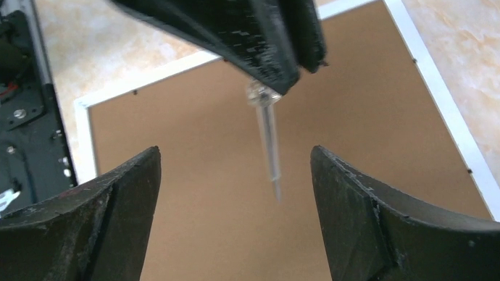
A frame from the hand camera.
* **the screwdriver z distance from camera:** 4.5 inches.
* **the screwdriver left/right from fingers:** Right by 0.4 inches.
